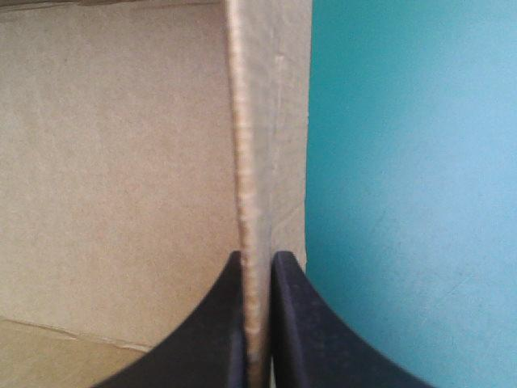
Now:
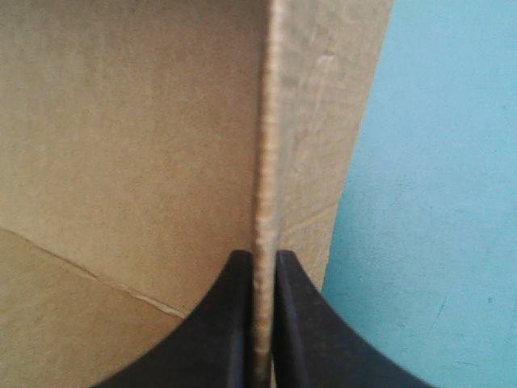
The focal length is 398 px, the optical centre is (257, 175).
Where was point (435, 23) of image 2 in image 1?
[509, 100]
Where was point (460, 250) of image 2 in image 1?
[505, 346]
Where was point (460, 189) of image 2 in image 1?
[513, 279]
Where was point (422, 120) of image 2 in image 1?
[481, 199]
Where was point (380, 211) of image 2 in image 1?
[422, 287]
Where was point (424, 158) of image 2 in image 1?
[478, 239]
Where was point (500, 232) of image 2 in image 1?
out of view
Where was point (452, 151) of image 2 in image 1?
[511, 237]
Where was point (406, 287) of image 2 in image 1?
[438, 374]
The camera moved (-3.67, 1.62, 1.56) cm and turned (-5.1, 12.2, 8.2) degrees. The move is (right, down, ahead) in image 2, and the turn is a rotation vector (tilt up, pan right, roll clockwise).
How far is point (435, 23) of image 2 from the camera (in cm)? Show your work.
In image 1: (509, 100)
Lens distortion: small
Without the rotation = (509, 100) rotated by (5.1, -12.2, -8.2) degrees = (393, 45)
Shift in x = 393 - 435 = -42 px
Pixels from centre = 393 - 257 = 136 px
Depth = (focal length * move right - pixels from centre * move ahead) / shift = (398 * (-3.67) - 136 * 1.56) / (-42) = (-1460.66 - 212.16) / (-42) = -1672.82 / (-42) = 39.8 cm
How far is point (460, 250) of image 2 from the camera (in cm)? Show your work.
In image 1: (505, 346)
Lens distortion: small
Without the rotation = (505, 346) rotated by (5.1, -12.2, -8.2) degrees = (411, 264)
Shift in x = 411 - 460 = -49 px
Pixels from centre = 411 - 257 = 154 px
Depth = (focal length * move right - pixels from centre * move ahead) / shift = (398 * (-3.67) - 154 * 1.56) / (-49) = (-1460.66 - 240.24) / (-49) = -1700.9 / (-49) = 34.7 cm
